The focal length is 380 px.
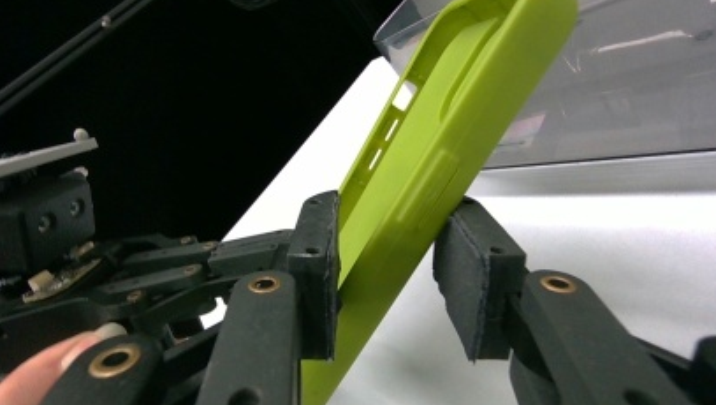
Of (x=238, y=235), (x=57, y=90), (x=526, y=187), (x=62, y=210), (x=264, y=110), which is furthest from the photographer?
(x=264, y=110)

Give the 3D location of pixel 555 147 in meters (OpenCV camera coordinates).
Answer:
(0.097, -0.027, 0.188)

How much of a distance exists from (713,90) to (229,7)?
4.515 feet

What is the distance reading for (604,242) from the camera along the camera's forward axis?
153mm

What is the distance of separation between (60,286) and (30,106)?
1.08m

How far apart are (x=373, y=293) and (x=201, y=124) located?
124.5cm

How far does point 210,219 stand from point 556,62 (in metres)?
1.22

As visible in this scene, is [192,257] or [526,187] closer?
[192,257]

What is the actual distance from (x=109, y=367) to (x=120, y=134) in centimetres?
120.8

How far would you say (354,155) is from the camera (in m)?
0.38

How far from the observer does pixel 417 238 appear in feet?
0.29

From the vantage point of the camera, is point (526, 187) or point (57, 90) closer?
point (526, 187)

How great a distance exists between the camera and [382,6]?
4.784 ft

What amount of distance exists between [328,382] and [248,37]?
1378 mm

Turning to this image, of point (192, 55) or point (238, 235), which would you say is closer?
point (238, 235)

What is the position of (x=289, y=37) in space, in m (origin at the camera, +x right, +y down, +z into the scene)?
(-0.249, -0.599, 1.379)

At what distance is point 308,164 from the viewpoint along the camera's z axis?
445 mm

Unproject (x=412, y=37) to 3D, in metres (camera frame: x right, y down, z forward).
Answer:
(0.027, -0.080, 0.185)

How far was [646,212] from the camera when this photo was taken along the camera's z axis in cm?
14.9

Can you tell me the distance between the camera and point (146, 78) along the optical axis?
108.9 cm

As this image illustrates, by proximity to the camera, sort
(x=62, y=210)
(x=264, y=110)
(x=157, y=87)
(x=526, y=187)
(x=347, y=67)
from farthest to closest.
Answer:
(x=347, y=67), (x=264, y=110), (x=157, y=87), (x=526, y=187), (x=62, y=210)

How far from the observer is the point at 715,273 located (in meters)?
0.12

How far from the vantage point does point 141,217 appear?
3.662 ft
